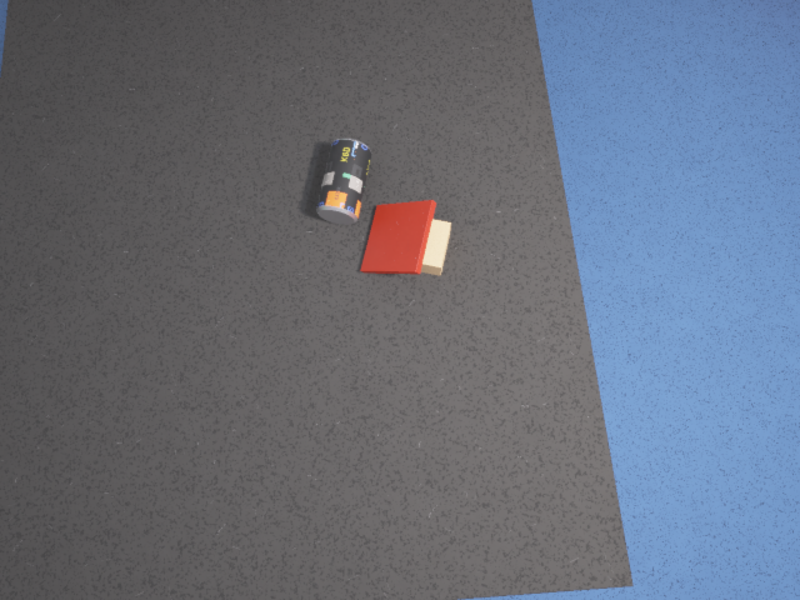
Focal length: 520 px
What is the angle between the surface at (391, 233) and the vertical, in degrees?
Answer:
56
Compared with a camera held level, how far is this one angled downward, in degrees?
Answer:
76
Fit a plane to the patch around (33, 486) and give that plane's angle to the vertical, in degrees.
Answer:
90
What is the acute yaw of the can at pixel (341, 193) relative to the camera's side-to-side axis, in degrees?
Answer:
79
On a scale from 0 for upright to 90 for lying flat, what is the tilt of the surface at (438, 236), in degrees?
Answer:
90
